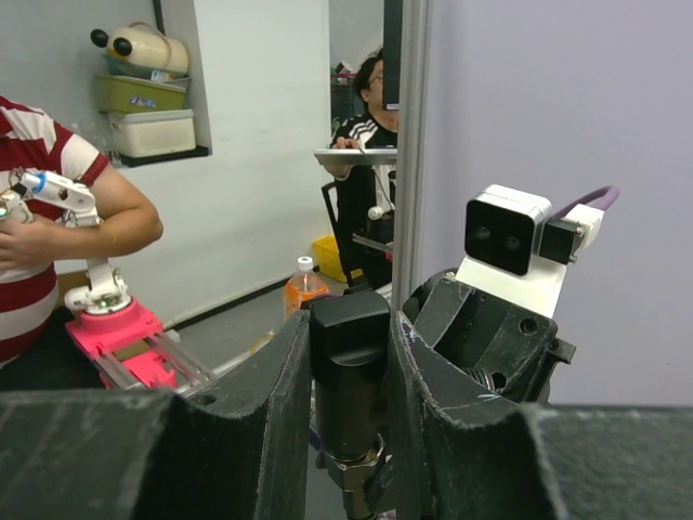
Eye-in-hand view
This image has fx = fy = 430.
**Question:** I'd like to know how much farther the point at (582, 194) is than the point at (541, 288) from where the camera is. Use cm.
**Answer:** 28.8

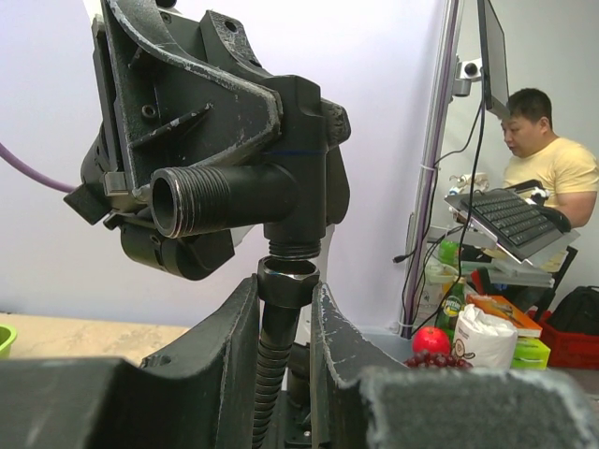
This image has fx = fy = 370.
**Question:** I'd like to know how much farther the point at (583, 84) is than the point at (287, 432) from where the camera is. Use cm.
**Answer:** 145.2

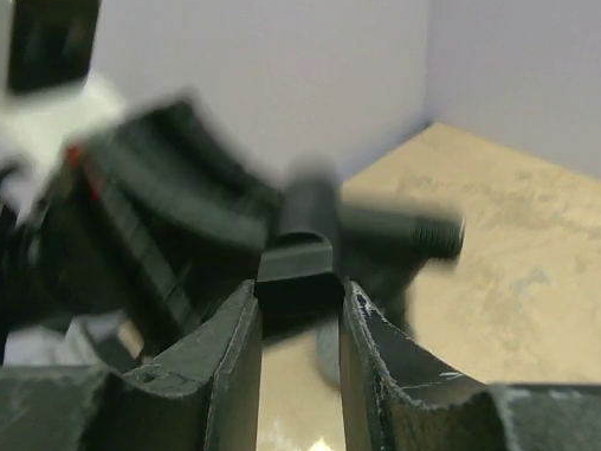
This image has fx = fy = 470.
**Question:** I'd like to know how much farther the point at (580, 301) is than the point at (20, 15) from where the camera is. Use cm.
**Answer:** 42.0

